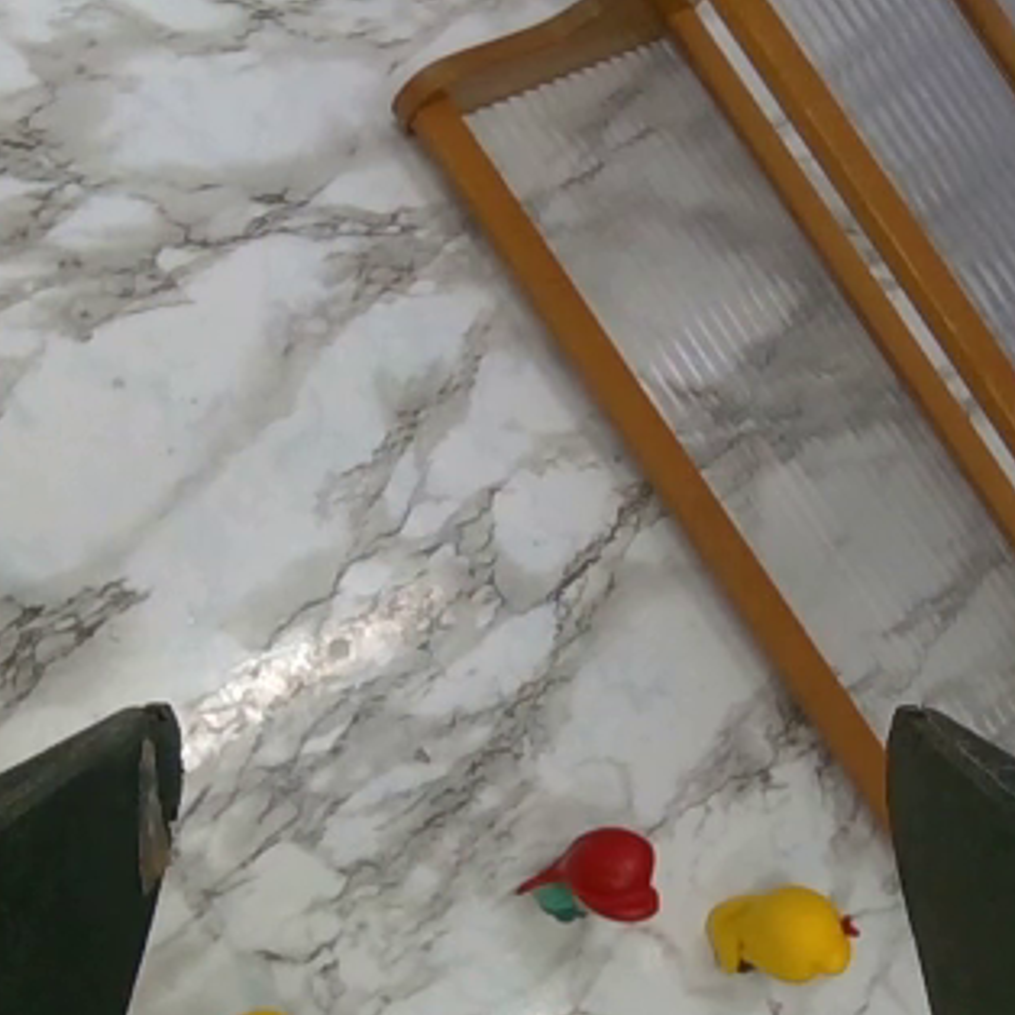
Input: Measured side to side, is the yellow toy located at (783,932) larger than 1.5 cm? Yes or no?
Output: yes
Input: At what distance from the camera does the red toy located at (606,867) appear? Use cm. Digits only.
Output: 45.9
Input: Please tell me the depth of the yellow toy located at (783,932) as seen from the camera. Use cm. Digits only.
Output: 48.3
